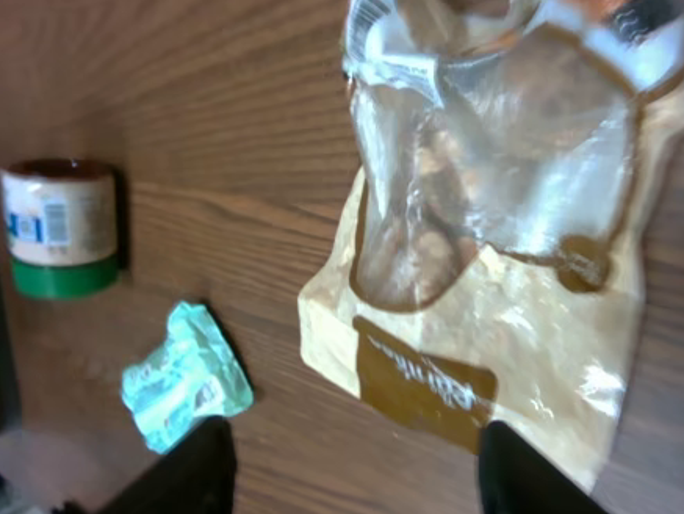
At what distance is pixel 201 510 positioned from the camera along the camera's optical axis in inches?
3.02

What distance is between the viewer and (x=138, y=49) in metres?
0.331

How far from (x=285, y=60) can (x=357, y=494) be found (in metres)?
0.242

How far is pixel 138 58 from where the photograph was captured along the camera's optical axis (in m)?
0.333

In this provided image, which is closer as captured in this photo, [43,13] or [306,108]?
[306,108]

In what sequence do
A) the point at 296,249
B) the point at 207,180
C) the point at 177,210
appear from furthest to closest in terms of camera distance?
the point at 177,210 > the point at 207,180 > the point at 296,249

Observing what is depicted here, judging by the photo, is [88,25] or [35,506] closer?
[88,25]

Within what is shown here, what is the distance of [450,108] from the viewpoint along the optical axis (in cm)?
17.5

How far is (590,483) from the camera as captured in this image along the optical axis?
0.667 ft

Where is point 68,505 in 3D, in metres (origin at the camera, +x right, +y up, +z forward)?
(-0.309, -0.281, 0.586)

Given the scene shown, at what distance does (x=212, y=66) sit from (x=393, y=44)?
0.519 ft

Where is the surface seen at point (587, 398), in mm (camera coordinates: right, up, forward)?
(94, -54, 187)

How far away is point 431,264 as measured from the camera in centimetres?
20.3

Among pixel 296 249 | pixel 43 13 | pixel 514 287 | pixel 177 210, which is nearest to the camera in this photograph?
pixel 514 287

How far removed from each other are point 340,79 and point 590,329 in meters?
0.156

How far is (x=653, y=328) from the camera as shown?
0.180 m

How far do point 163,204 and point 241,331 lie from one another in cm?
10.3

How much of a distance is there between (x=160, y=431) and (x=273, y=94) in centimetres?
24.2

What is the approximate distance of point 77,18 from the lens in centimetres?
36.6

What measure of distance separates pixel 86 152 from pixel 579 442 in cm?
38.3

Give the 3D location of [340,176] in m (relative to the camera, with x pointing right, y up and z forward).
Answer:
(0.000, 0.040, 0.253)

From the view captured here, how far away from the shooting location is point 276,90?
10.50 inches

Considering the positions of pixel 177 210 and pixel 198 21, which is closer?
pixel 198 21
